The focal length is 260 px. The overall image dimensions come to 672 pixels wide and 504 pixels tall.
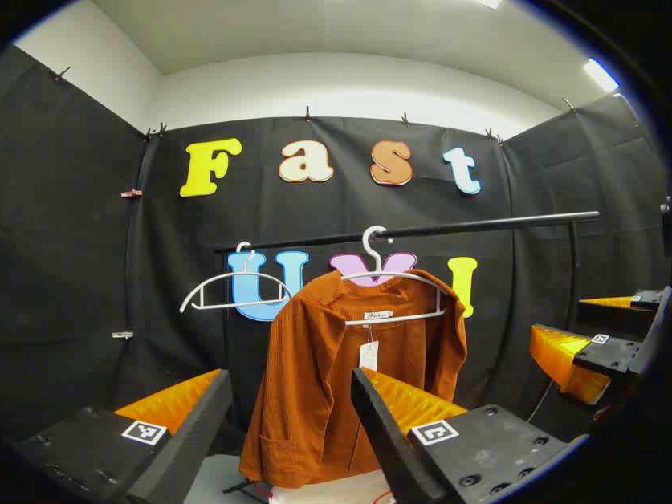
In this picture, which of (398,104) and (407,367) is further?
(398,104)

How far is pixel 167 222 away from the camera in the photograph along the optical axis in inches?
38.33

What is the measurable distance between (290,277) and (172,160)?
2.950ft

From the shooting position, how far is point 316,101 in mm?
1308

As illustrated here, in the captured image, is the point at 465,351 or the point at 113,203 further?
the point at 113,203

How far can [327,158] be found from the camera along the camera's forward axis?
1.110 m

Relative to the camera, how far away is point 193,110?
120.5cm

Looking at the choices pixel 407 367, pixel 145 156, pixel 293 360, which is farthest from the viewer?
pixel 145 156

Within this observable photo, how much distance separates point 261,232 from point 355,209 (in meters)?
0.411

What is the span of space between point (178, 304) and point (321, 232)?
0.724 m

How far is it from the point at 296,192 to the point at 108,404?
4.626 ft

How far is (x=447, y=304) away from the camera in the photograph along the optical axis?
0.490 metres

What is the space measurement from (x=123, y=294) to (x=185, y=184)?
2.182 feet

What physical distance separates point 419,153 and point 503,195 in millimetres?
531

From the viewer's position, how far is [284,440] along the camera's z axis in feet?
1.056

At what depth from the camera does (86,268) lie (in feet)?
2.116

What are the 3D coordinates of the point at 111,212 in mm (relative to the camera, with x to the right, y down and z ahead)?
(-977, -209, 798)

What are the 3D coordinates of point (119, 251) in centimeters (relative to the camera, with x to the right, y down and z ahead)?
(-95.5, -0.4, 84.3)

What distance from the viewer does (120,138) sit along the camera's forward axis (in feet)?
2.671

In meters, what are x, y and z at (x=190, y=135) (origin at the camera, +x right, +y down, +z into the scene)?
(-0.729, -0.709, 1.055)

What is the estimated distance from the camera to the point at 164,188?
39.02 inches

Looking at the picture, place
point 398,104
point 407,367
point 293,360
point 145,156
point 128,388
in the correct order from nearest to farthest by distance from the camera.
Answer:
point 293,360 → point 407,367 → point 128,388 → point 145,156 → point 398,104

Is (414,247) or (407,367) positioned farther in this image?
(414,247)
